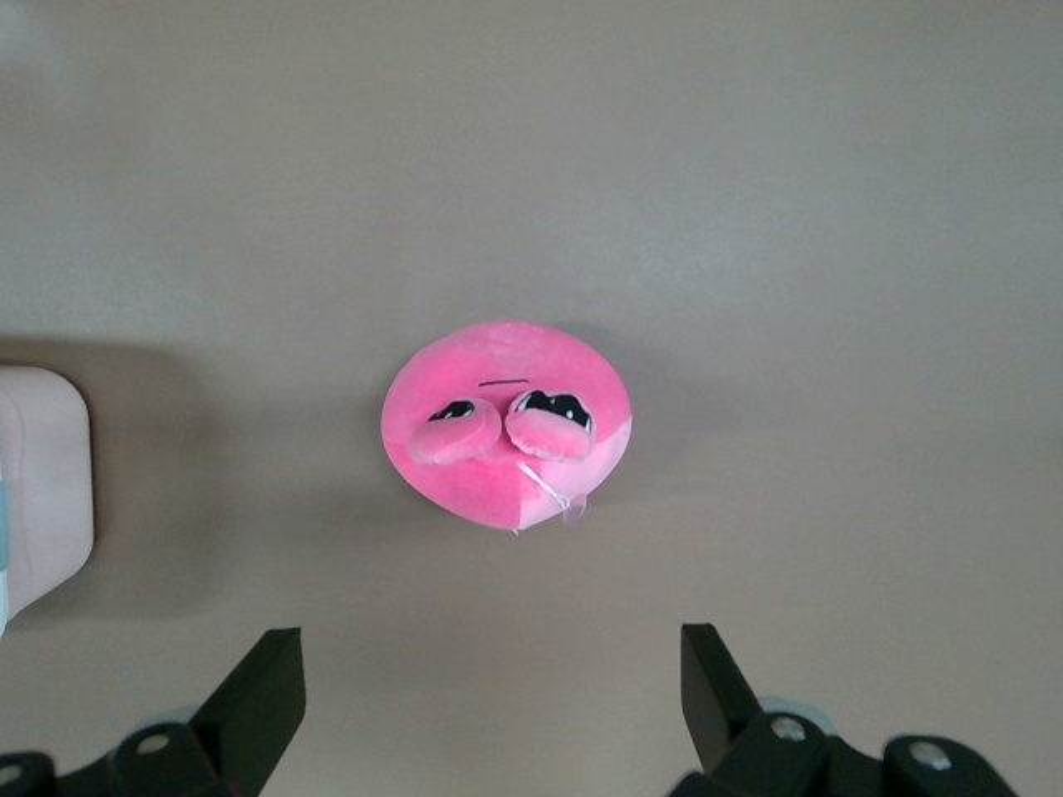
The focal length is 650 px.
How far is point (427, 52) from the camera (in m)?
0.52
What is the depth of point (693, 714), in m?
0.14
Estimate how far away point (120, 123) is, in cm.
53.8
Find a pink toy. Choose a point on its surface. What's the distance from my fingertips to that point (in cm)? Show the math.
Where the fingertips would meet: pixel (493, 635), depth ≈ 16.4 cm
Pink toy: pixel (507, 415), depth ≈ 40.6 cm
Ahead = object depth − fingertip depth = 40.6 − 16.4 = 24.2 cm
Right of the fingertips ≈ -0.7 cm
Down from the fingertips ≈ -5.0 cm
Straight-line distance = √(ahead² + right² + down²) = √(24.2² + (-0.7)² + (-5.0)²) = 24.7 cm
